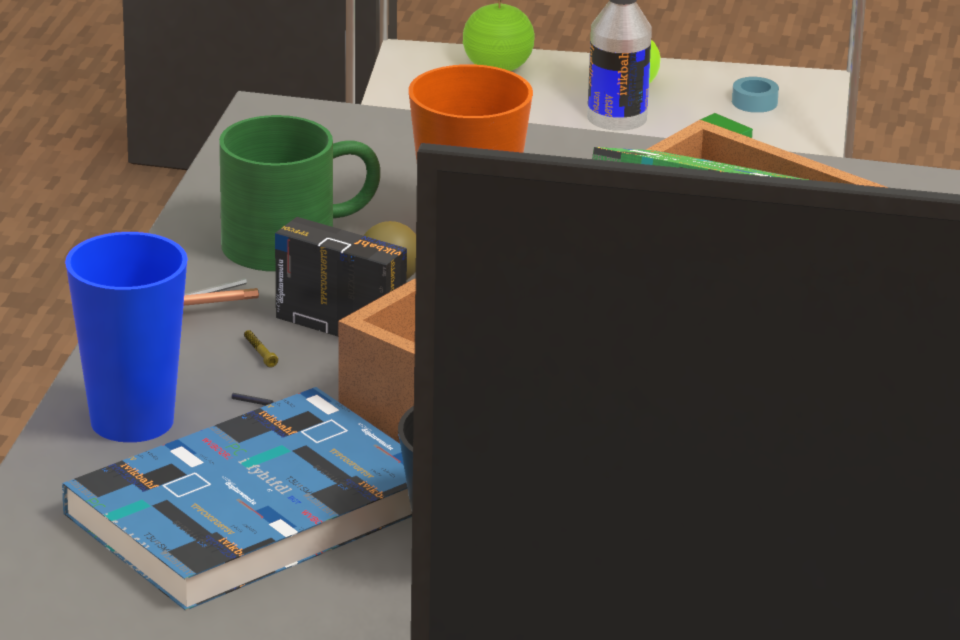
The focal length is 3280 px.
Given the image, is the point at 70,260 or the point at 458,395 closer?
the point at 458,395

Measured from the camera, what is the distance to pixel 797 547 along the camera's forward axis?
1.489 m

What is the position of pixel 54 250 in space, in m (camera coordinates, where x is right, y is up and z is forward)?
(-0.494, 0.081, 3.813)

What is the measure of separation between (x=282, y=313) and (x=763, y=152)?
13.77 inches

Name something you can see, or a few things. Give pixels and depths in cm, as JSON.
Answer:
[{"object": "cup", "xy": [128, 330], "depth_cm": 198.9}, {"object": "bolt", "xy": [261, 349], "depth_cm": 212.8}]

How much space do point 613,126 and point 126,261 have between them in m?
1.410

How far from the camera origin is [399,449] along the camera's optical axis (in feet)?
6.545

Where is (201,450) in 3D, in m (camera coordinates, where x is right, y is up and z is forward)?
(-0.169, -0.079, 1.989)

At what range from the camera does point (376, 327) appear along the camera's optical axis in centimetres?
201.9

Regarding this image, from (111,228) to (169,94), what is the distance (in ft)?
0.636

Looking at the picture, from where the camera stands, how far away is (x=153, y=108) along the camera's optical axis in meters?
3.962

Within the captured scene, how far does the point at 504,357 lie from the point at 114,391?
59.8 cm

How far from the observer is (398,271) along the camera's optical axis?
2129 mm

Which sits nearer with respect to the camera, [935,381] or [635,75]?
[935,381]

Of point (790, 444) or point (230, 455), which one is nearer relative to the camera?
point (790, 444)

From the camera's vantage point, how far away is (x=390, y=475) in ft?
6.459

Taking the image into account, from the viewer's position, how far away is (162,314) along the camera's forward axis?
78.48 inches

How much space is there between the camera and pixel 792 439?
1462 mm
